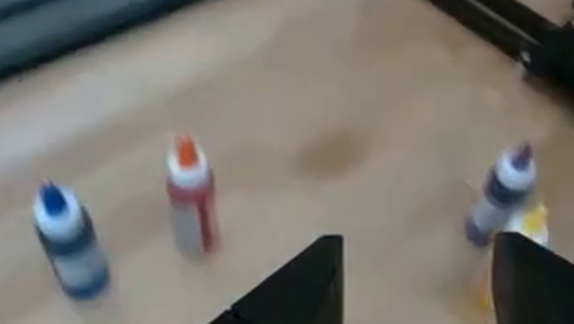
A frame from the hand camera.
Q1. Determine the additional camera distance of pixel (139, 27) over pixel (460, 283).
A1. ~19 cm

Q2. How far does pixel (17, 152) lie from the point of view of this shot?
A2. ~56 cm

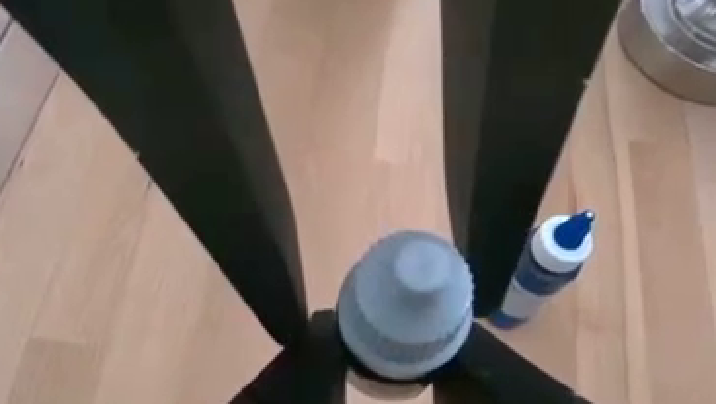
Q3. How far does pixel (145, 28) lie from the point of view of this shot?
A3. ~6 cm

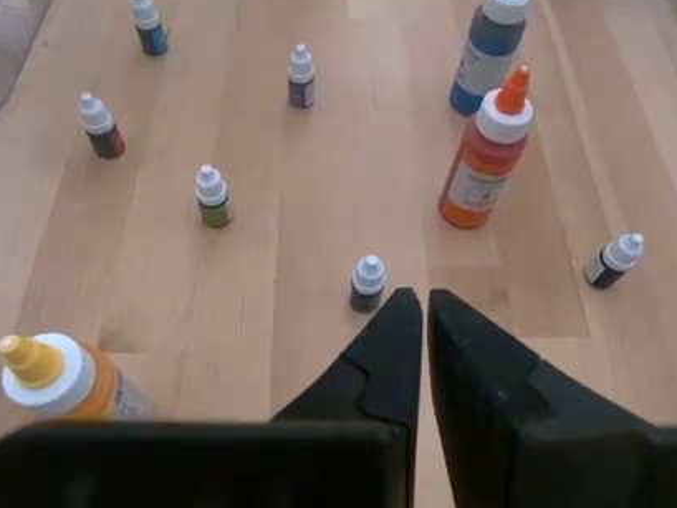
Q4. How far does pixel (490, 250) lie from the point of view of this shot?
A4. ~34 cm

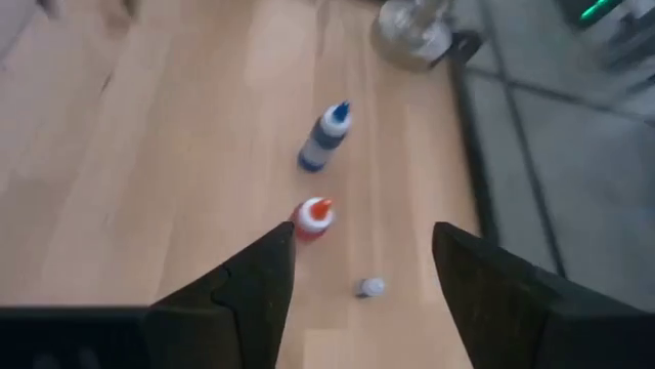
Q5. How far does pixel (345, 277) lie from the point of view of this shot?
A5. ~37 cm

